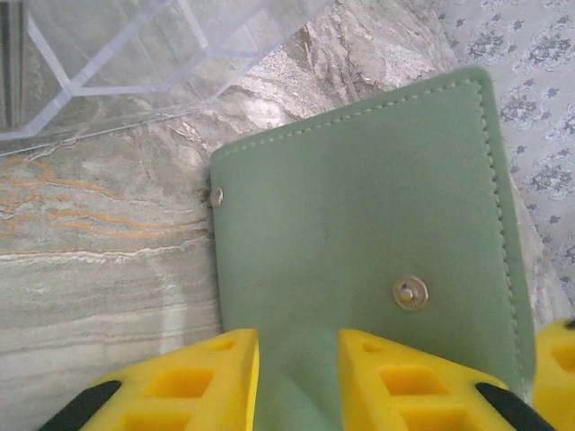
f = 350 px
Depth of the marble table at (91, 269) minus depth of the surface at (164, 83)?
-3.2 centimeters.

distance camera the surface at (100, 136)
9.1 centimeters.

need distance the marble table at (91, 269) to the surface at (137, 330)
1.8 centimeters.

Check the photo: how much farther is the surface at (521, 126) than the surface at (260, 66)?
37.0 centimeters.

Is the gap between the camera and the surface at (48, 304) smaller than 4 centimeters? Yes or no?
No.

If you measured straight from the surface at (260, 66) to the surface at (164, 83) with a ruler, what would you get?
5.0 centimeters.

